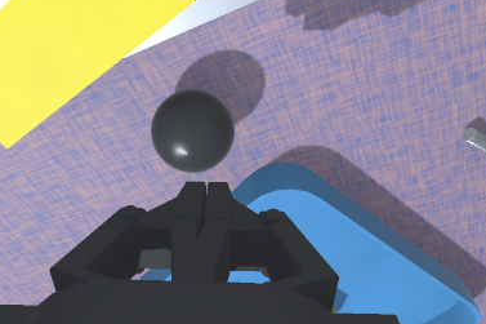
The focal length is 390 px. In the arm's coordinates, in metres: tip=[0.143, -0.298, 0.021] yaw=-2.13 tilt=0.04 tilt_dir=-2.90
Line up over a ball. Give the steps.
Ball: at (192, 131)
Spot straight below the gripper: (212, 133)
Offset right in the picture ≈ -0.008 m
Offset up in the picture ≈ 0.002 m
Picture right, in the arm's axes = (cos(yaw), sin(yaw)) = (cos(-2.13), sin(-2.13)) = (-0.531, -0.848)
Picture up, in the arm's axes = (-sin(yaw), cos(yaw)) = (0.848, -0.531)
Move = offset right × picture right + offset up × picture up = -0.008 × (-0.531, -0.848) + 0.002 × (0.848, -0.531) = (0.006, 0.006) m
Target = tip + move = (0.143, -0.298) + (0.006, 0.006) = (0.149, -0.292) m
Distance to move = √(0.006² + 0.006²) = 0.008 m
Lined up before moving (within 0.02 m)? 0.008 < 0.02, so yes
